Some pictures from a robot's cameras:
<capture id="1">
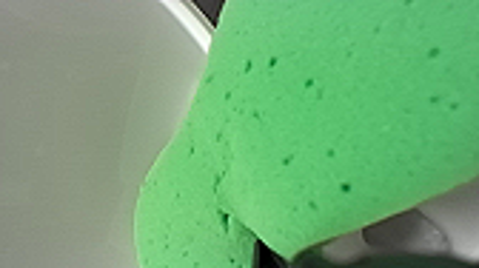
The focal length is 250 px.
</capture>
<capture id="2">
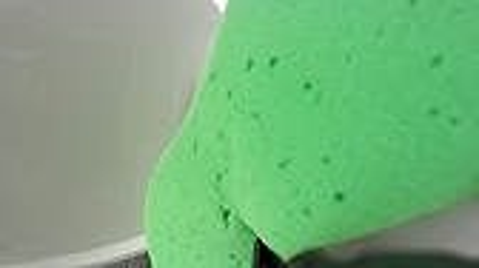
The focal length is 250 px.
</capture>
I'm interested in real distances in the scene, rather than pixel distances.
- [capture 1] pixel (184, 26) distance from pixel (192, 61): 27 mm
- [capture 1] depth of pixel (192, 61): 211 mm
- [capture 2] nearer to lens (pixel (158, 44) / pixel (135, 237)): pixel (158, 44)
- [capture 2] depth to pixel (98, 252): 271 mm
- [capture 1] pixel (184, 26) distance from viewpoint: 201 mm
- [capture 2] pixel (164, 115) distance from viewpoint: 263 mm
